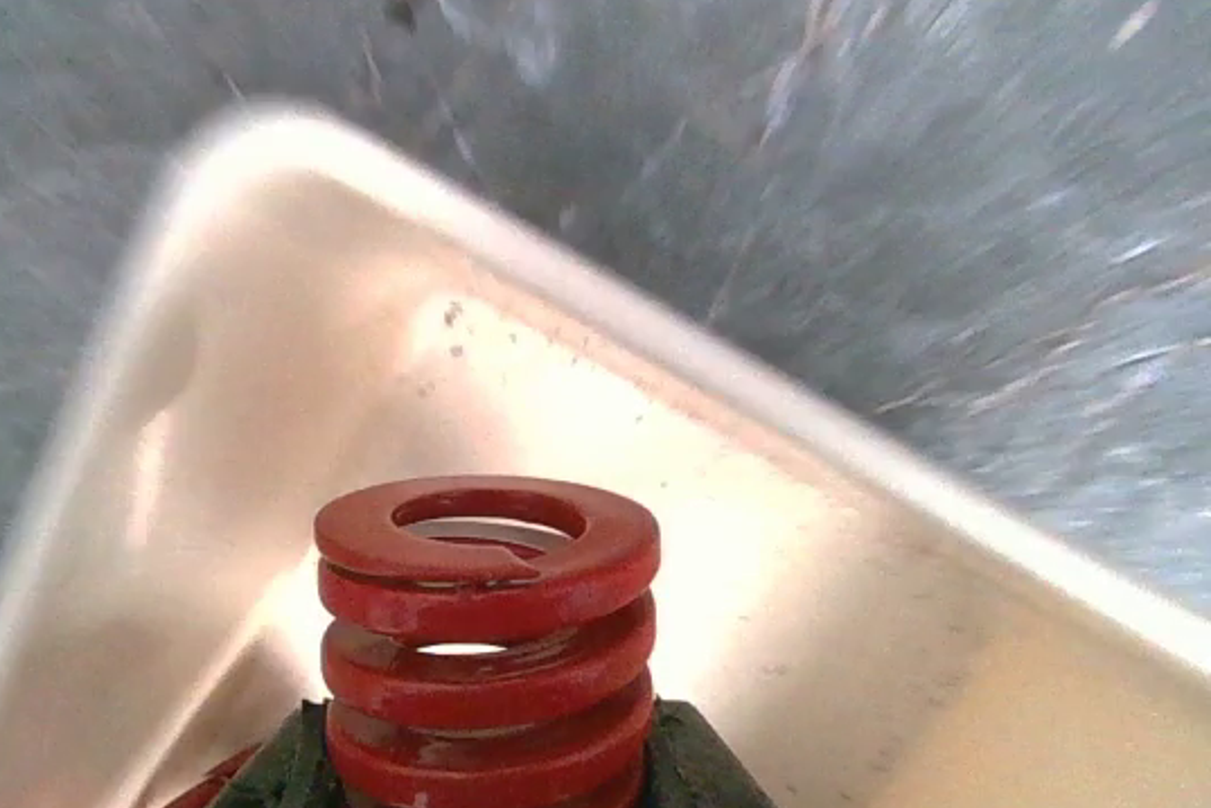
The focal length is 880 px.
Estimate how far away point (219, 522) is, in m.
0.136
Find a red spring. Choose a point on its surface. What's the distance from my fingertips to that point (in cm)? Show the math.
Where the fingertips would meet: at (510, 790), depth ~ 9.5 cm
Red spring: at (492, 766), depth ~ 7.4 cm
Forward = object depth - fingertip depth = 7.4 - 9.5 = -2.1 cm
Right of the fingertips ~ -0.2 cm
Down from the fingertips ~ -1.0 cm
Straight-line distance = sqrt(forward**2 + right**2 + down**2) = sqrt((-2.1)**2 + (-0.2)**2 + (-1.0)**2) = 2.3 cm
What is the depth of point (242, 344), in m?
0.131
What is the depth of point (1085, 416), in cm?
12.0
